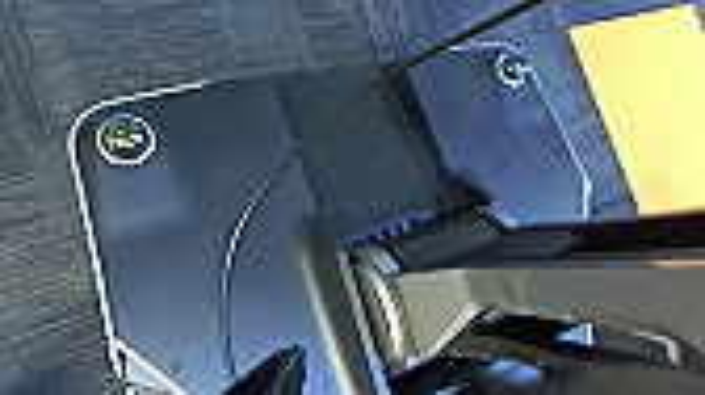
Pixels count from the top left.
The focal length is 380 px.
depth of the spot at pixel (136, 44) 65.7 cm
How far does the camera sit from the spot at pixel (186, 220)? 38.8 cm
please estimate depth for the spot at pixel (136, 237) 37.0 cm
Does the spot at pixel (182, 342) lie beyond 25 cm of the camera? yes
